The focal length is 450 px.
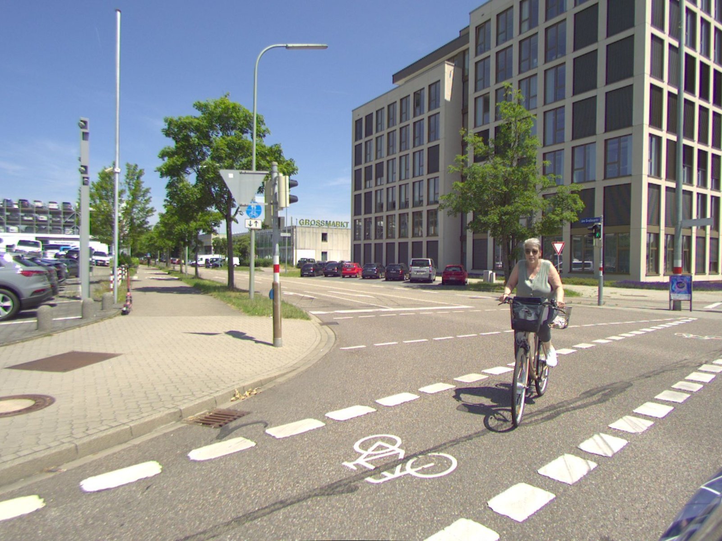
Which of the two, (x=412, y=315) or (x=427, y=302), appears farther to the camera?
(x=427, y=302)

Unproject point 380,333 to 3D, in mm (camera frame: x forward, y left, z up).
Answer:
(9757, -424, -1320)

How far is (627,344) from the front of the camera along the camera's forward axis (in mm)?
8392

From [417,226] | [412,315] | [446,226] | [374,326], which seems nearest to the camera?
[374,326]

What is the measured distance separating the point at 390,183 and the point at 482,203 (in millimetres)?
30793

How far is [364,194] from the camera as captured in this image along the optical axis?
208ft

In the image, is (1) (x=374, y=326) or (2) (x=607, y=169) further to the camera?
(2) (x=607, y=169)

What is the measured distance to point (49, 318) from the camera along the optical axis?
1028cm

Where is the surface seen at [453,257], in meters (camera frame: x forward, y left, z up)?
(50.67, -10.47, 1.47)

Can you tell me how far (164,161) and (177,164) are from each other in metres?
0.59

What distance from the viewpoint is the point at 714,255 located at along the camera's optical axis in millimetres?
38536

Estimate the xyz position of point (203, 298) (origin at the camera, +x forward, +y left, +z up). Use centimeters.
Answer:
(1601, 567, -96)

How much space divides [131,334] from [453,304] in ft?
36.7

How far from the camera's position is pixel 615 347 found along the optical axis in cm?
807

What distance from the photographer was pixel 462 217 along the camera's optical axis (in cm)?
5120

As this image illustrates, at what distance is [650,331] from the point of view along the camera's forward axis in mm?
10265

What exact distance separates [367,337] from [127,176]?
21.4 metres

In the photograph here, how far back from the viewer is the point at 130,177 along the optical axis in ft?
81.6

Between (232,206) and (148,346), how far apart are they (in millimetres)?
12175

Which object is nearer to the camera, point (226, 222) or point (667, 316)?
point (667, 316)

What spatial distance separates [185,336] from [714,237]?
4490cm

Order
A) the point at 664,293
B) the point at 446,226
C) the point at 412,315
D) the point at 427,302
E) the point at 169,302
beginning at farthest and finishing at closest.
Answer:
the point at 446,226, the point at 664,293, the point at 427,302, the point at 169,302, the point at 412,315

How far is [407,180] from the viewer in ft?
181
